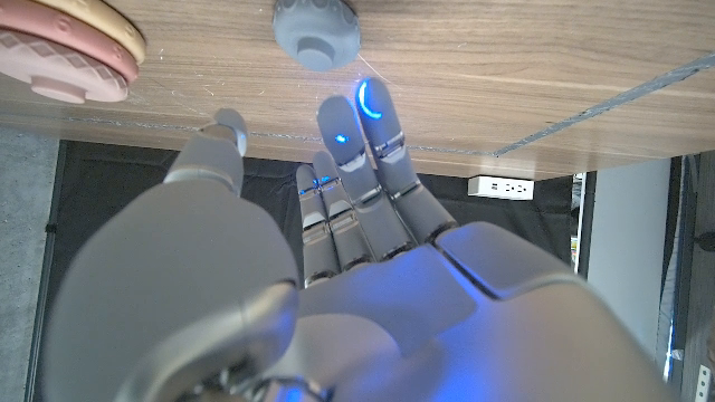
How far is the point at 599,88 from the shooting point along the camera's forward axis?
215mm

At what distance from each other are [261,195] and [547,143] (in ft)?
2.21

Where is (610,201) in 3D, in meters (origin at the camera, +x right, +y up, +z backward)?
(0.784, 0.015, -0.758)

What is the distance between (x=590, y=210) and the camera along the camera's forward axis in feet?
1.98

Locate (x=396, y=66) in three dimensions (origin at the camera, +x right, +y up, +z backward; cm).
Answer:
(3.8, 11.0, -21.4)

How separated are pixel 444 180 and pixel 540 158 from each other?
0.28 meters

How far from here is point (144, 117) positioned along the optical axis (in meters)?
0.45

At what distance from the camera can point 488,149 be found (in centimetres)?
41.9

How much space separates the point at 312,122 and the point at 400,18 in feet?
0.78

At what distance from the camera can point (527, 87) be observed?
0.23 m

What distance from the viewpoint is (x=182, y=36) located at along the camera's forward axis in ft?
0.67

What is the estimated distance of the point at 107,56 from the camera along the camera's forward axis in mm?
182

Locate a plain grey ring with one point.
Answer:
[317, 32]

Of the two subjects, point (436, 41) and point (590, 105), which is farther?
point (590, 105)

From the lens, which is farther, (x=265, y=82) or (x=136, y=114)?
(x=136, y=114)

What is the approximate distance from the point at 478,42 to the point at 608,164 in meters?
0.43

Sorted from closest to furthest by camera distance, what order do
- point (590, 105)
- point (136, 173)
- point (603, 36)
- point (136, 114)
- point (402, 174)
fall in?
point (402, 174)
point (603, 36)
point (590, 105)
point (136, 114)
point (136, 173)

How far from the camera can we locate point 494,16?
152mm
